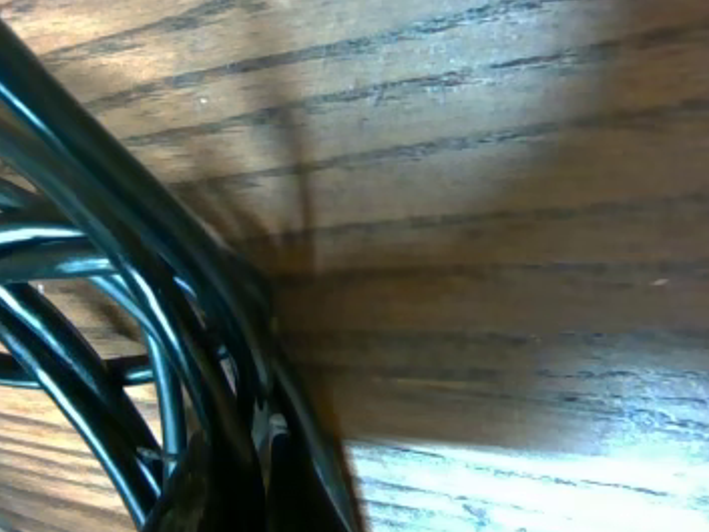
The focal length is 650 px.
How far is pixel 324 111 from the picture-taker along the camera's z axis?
8.0 cm

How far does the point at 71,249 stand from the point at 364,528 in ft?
0.212

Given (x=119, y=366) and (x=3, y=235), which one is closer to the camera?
(x=3, y=235)

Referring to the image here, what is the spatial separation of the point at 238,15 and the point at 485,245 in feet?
0.135

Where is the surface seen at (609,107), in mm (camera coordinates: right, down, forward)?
(26, -17, 71)

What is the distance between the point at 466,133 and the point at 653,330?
3.1 cm

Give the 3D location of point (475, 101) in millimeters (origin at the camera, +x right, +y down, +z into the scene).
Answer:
(13, -18, 74)

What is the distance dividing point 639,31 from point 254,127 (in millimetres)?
44

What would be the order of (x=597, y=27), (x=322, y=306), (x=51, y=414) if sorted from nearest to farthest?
(x=597, y=27)
(x=322, y=306)
(x=51, y=414)

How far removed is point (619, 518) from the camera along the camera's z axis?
93 mm

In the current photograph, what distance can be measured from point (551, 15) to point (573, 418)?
0.050 metres

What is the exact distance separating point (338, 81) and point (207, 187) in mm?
25

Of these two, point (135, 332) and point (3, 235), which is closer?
point (3, 235)

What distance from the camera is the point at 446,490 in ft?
0.328

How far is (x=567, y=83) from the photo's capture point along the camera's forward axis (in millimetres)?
71

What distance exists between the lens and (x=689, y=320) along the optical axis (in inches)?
3.09

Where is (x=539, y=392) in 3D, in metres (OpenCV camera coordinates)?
(0.023, 0.016, 0.088)

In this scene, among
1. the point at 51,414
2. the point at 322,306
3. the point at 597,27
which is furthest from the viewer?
the point at 51,414

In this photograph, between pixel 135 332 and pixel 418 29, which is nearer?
pixel 418 29

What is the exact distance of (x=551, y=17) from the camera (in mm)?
69

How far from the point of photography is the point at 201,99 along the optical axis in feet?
0.274

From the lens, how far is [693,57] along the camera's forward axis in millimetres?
67

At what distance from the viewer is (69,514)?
13.5cm
